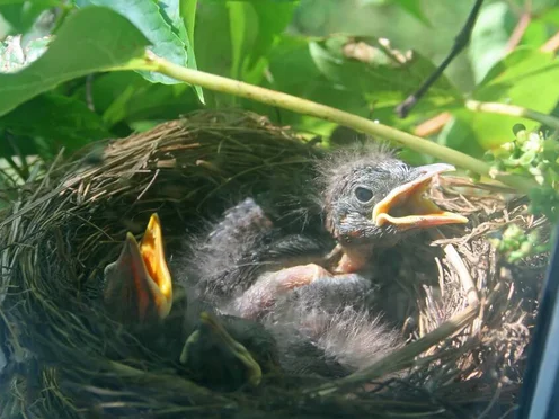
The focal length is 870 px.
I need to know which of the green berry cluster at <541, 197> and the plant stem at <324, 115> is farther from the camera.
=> the plant stem
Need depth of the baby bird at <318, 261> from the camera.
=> 10.0 in
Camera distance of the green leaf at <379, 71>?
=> 9.3 in
